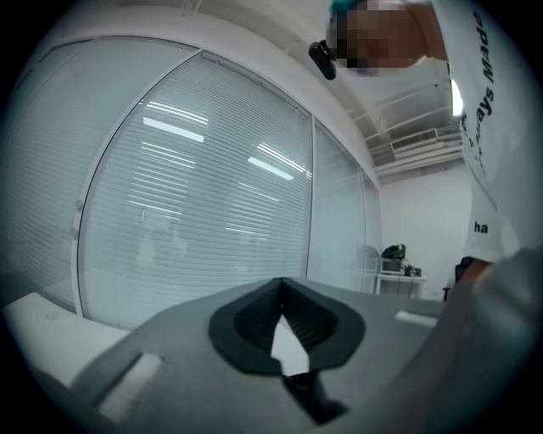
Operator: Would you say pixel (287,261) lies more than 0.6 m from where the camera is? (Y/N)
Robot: Y
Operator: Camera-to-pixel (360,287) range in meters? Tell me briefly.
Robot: The estimated depth of pixel (360,287) from the camera is 1.65 m.
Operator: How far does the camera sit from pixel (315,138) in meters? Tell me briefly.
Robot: Along the camera's viewing axis, pixel (315,138) is 1.29 m out.
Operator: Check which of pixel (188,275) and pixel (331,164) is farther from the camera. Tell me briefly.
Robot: When pixel (188,275) and pixel (331,164) are compared by camera distance, the farther is pixel (331,164).
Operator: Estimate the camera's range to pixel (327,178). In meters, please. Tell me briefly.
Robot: Pixel (327,178) sits 1.32 m from the camera.
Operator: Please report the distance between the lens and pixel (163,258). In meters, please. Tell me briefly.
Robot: The camera sees pixel (163,258) at a depth of 0.48 m.
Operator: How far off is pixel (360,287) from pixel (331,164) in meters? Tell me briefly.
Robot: The real-world distance between pixel (331,164) and pixel (360,287) is approximately 1.90 m.
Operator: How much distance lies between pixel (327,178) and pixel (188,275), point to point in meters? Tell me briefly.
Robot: Taking depth into account, pixel (327,178) and pixel (188,275) are 1.46 m apart.
